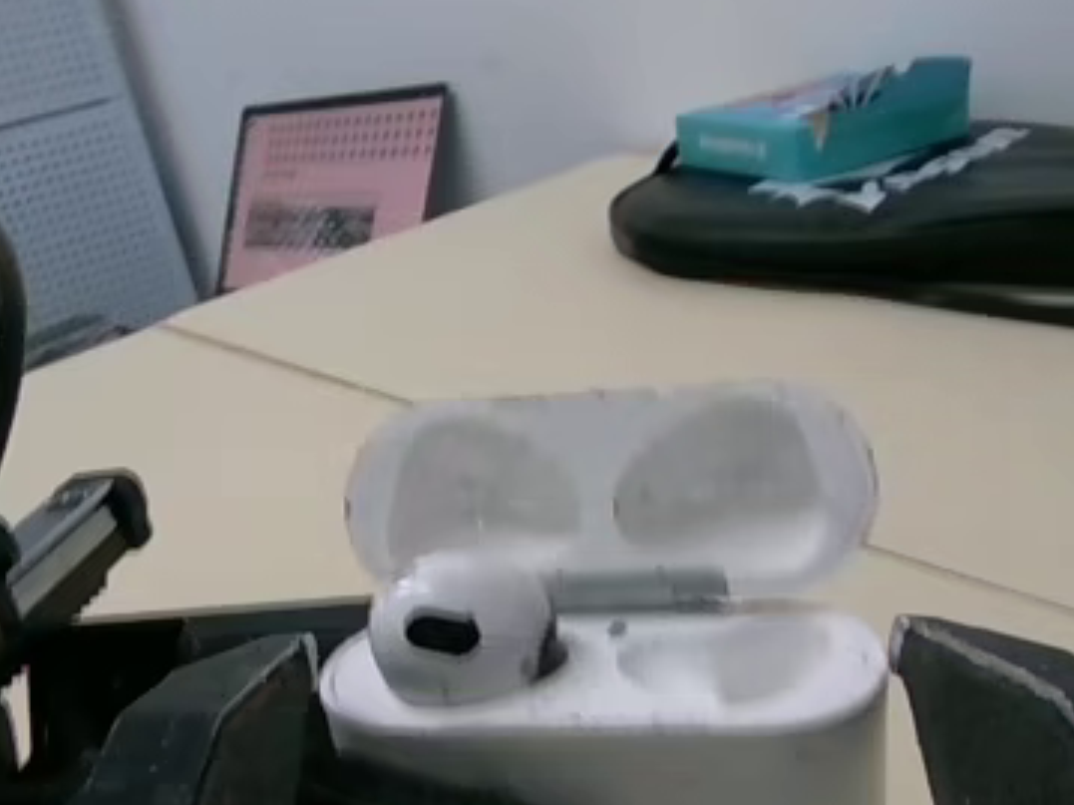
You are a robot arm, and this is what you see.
**Question:** Do you know how wide the lid at pixel 710,492 is, in meters? Answer in JSON.
**Answer:** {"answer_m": 0.021}

**Question:** In this picture, how far from the camera is the earbud case at pixel 704,716, in meters? Answer in JSON.
**Answer:** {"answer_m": 0.102}

**Question:** Tell me the distance from the viewpoint to the lid at pixel 710,492. Use meters. Answer in JSON.
**Answer:** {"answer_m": 0.119}

